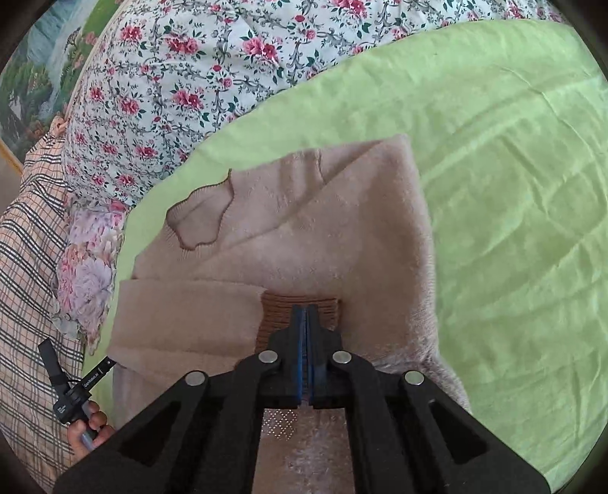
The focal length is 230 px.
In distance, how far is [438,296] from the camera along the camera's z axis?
0.378 feet

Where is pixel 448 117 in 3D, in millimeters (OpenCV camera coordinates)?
(127, -115, 149)

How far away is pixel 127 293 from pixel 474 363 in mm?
432

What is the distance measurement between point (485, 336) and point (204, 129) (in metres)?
0.444

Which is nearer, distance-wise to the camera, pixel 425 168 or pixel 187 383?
pixel 187 383

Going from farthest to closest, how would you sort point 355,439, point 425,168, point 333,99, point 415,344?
1. point 333,99
2. point 425,168
3. point 415,344
4. point 355,439

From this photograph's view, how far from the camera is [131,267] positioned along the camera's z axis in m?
0.403

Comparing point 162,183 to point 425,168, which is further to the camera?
point 162,183

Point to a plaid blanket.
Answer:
(27, 266)

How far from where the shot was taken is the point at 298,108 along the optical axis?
10.04 inches

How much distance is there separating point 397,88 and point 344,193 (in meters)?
0.145

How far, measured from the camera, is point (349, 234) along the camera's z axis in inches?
6.33

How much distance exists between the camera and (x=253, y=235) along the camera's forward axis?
0.226 metres

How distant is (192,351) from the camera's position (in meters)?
0.188

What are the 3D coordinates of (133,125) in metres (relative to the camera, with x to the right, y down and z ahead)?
(-0.307, -0.229, 0.298)

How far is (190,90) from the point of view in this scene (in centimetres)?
27.7

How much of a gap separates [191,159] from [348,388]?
42.4 centimetres

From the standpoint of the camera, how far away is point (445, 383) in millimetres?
77
